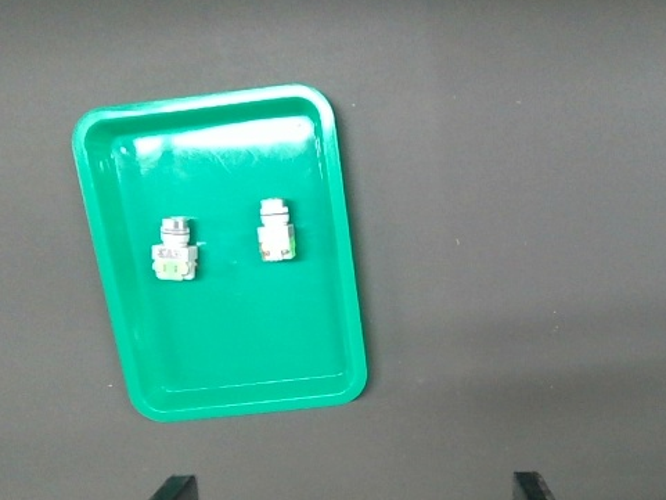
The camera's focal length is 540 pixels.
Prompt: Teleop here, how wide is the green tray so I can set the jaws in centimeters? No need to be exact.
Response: 26

